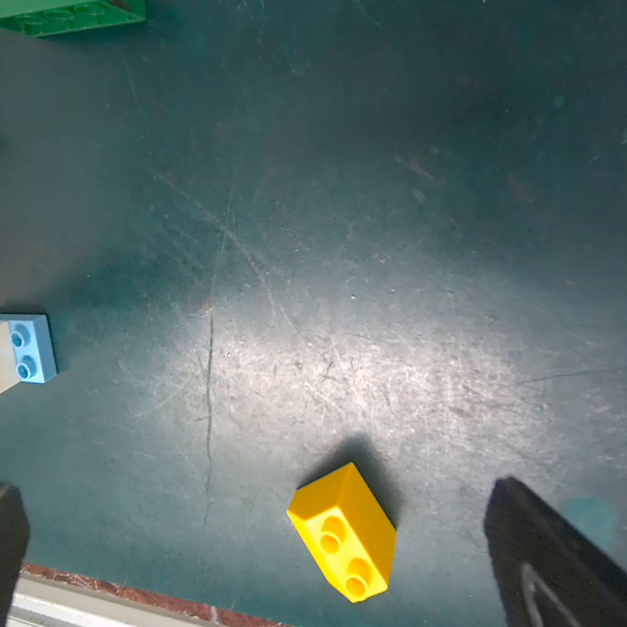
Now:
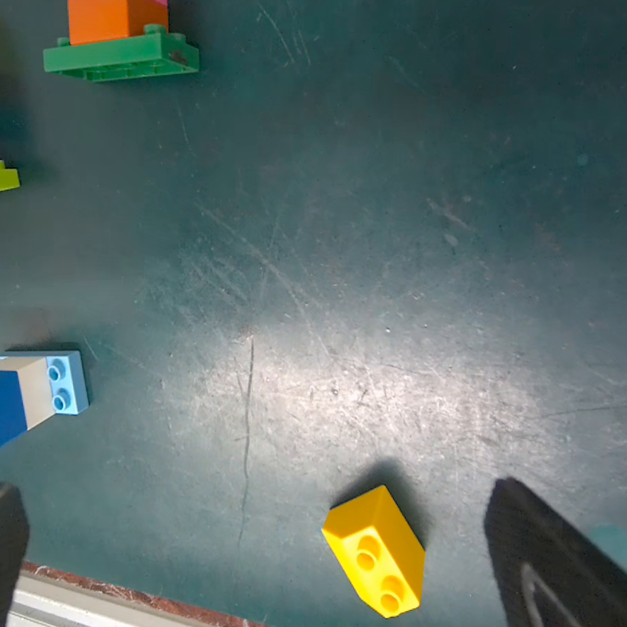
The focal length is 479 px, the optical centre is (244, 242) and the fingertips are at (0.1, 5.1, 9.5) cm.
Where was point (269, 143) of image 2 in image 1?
[223, 97]
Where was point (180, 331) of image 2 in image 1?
[136, 306]
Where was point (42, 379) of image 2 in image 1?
[4, 346]
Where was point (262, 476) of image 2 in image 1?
[226, 457]
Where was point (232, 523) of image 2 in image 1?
[196, 507]
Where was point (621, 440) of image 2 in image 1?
[601, 407]
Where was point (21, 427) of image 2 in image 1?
out of view
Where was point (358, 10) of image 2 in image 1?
out of view
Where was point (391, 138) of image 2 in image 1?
[353, 86]
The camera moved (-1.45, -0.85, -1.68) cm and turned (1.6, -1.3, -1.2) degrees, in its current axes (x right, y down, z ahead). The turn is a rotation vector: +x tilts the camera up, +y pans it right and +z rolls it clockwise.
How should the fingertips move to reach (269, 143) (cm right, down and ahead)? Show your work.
Same point in image 1: (223, 97)
Lens distortion: small
Without the rotation = (223, 97) rotated by (-1.6, 1.3, 1.2) degrees = (237, 111)
Disparity in x = 237 − 269 = -32 px
Pixels from centre = 237 − 244 = -7 px
Depth = (focal length × move right − pixels from centre × move ahead) / disparity = (479 × (-1.45) − (-7) × (-1.68)) / (-32) = (-694.55 − 11.76) / (-32) = -706.31 / (-32) = 22.1 cm
Right of the camera ≈ 1.2 cm
Down from the camera ≈ -4.3 cm
From the fingertips = (right, down, depth) − fingertips = (1.2, -4.3, 22.1) − (0.1, 5.1, 9.5) = (1.1, -9.4, 12.6) cm
If I closed now, would that point be between the fingertips? no
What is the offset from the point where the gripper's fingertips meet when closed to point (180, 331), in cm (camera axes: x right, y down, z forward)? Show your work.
Same point in image 1: (136, 306)
Lens distortion: small
Without the rotation = (136, 306) rotated by (-1.6, 1.3, 1.2) degrees = (145, 317)
Disparity in x = 145 − 180 = -35 px
Pixels from centre = 145 − 244 = -99 px
Depth = (focal length × move right − pixels from centre × move ahead) / disparity = (479 × (-1.45) − (-99) × (-1.68)) / (-35) = (-694.55 − 166.32) / (-35) = -860.87 / (-35) = 24.6 cm
Right of the camera ≈ -3.3 cm
Down from the camera ≈ 4.2 cm
From the fingertips = (right, down, depth) − fingertips = (-3.3, 4.2, 24.6) − (0.1, 5.1, 9.5) = (-3.4, -0.9, 15.1) cm
If I closed now, would that point be between the fingertips? no
